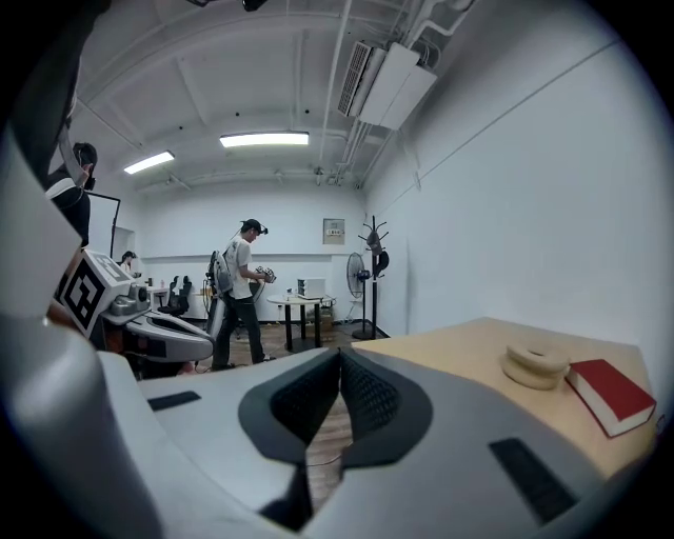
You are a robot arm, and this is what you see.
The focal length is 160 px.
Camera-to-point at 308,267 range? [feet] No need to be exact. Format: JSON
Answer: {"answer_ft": 10}
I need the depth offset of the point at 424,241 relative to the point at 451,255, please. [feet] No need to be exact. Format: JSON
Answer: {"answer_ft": 1}
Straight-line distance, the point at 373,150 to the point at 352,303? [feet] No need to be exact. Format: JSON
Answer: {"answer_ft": 10}
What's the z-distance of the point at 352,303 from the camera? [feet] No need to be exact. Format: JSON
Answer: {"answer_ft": 11}
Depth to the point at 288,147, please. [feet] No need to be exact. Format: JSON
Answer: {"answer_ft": 7}
